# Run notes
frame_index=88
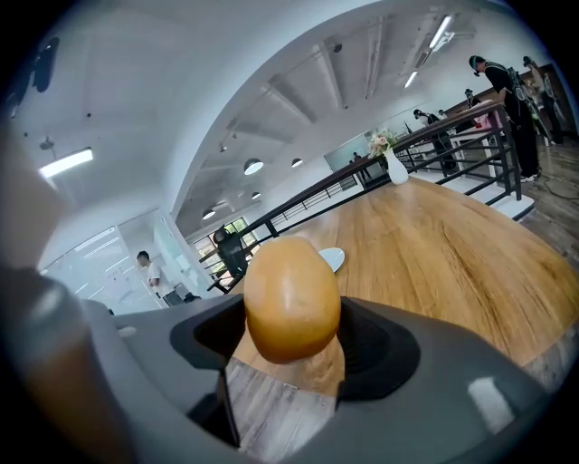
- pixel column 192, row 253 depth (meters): 2.46
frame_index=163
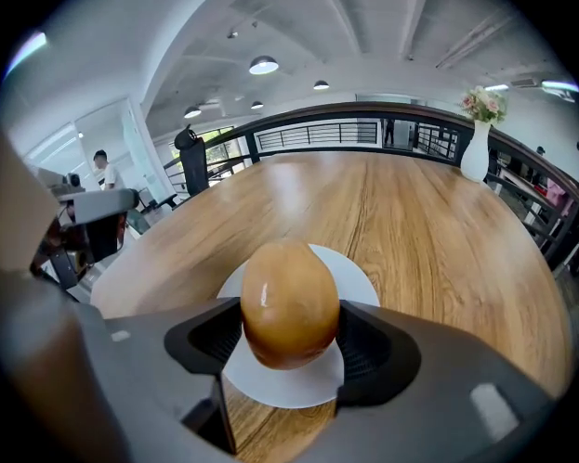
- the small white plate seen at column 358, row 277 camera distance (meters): 0.13
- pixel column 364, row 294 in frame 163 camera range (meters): 0.11
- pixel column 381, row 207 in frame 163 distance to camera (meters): 0.22
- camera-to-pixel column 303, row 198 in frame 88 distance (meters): 1.15
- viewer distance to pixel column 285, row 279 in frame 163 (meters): 0.07
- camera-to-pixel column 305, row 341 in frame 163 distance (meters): 0.06
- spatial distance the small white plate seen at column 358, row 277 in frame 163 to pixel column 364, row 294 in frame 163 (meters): 0.02
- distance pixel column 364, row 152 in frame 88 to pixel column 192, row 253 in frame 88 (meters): 6.76
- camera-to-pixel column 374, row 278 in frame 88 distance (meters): 0.26
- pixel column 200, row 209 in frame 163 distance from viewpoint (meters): 0.35
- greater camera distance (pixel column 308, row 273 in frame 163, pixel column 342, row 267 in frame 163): pixel column 342, row 267 in frame 163
